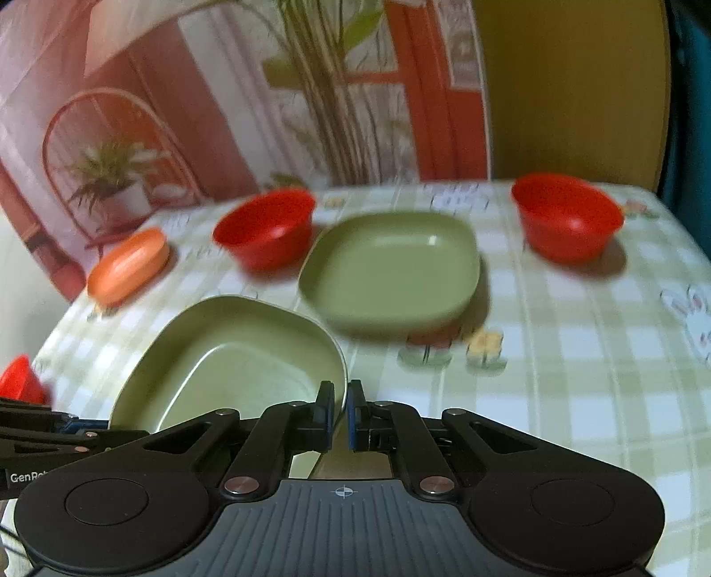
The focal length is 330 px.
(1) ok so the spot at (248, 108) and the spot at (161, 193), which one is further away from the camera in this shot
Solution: It would be the spot at (161, 193).
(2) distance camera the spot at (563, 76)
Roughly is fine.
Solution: The spot at (563, 76) sits about 281 mm away.
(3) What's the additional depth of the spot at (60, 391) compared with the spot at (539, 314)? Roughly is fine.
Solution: It's 65 mm farther away.
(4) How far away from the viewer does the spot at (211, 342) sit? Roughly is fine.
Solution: The camera is 197 mm from the spot at (211, 342).
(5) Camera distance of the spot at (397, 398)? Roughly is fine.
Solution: That's 210 mm.
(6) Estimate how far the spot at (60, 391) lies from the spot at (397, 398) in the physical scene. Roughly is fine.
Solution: Somewhere around 390 mm.
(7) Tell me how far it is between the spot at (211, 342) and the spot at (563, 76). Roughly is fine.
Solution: About 505 mm, straight-line.
